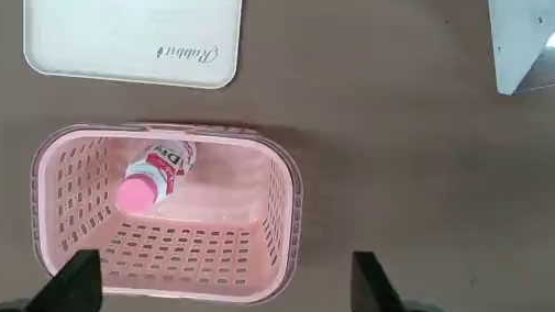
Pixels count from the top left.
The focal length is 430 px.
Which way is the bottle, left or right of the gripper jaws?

left

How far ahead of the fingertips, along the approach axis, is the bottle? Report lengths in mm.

285 mm

